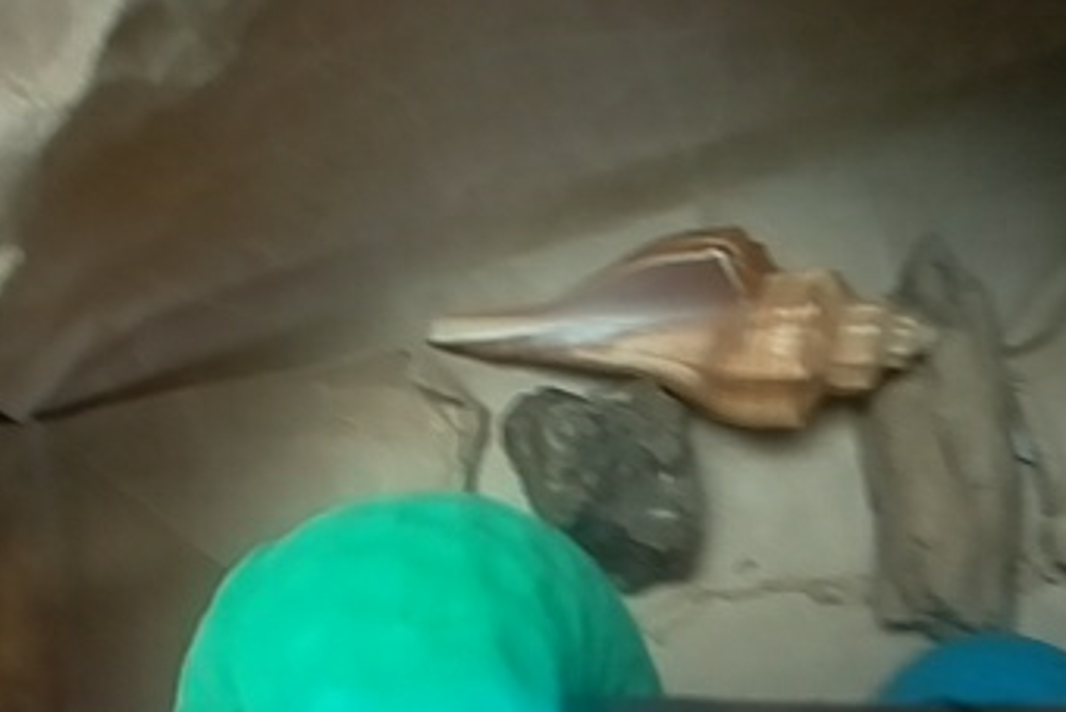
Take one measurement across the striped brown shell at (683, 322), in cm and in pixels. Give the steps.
Physical size ≈ 2.6 cm
Edges: (665, 390), (707, 233)
Size in pixels = √((707 - 665)² + (390 - 233)²) = 163 px
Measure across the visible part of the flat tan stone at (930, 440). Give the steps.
Physical size ≈ 2.5 cm
Edges: (864, 447), (1023, 431)
Size in pixels = √((1023 - 864)² + (447 - 431)²) = 160 px
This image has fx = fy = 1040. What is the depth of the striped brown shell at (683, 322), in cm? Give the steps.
Depth = focal length · physical size / size in pixels = 1040 · 2.6 / 163 = 16.6 cm
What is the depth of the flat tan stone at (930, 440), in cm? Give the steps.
Depth = focal length · physical size / size in pixels = 1040 · 2.5 / 160 = 16.2 cm
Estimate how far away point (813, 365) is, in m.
0.16
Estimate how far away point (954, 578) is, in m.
0.16
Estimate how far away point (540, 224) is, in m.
0.19
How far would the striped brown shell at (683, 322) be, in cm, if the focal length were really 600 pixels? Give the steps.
Depth = focal length · physical size / size in pixels = 600 · 2.6 / 163 = 9.6 cm
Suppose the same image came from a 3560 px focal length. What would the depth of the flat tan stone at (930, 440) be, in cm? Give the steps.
Depth = focal length · physical size / size in pixels = 3560 · 2.5 / 160 = 55.6 cm
